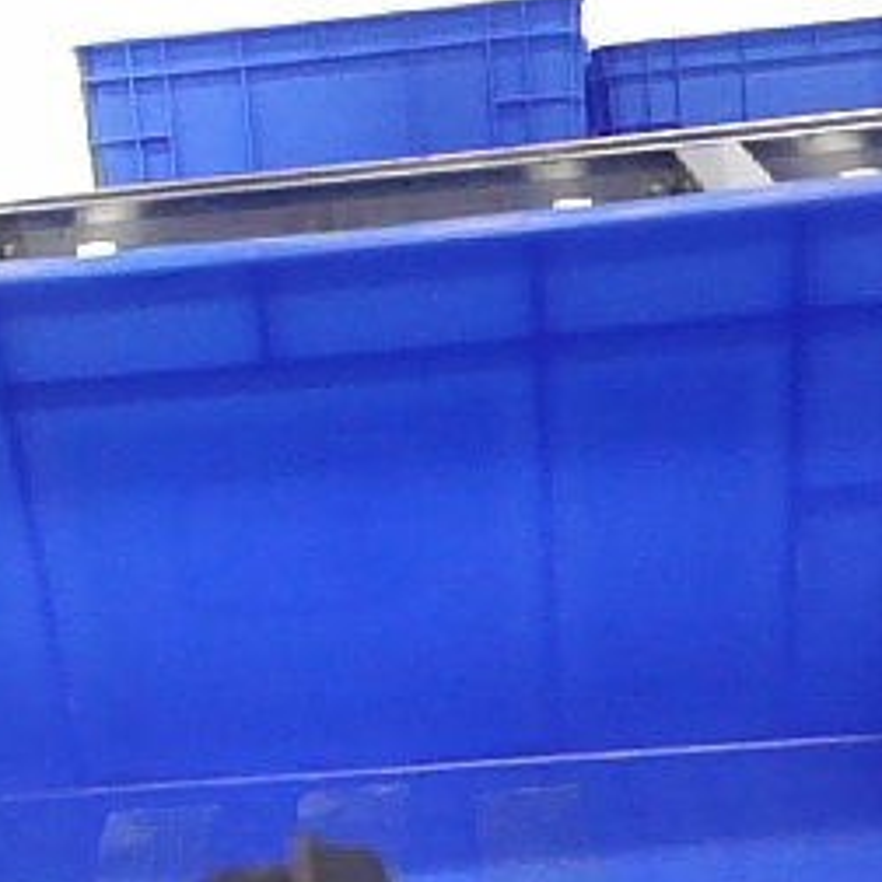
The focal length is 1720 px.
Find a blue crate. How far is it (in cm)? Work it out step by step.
Position in the image: (491, 75)
Endpoints: (88, 117), (582, 65)
Apparent span = sqrt((582 - 88)^2 + (117 - 65)^2) = 497 px
Physical span: about 42.8 cm
Depth = focal length * physical span / apparent span = 1720 * 42.8 / 497 = 148.1 cm
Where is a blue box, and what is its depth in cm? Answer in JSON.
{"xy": [817, 617], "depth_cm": 46.9}
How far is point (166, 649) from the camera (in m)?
0.48
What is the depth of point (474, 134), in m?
1.49
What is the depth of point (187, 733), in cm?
49.2
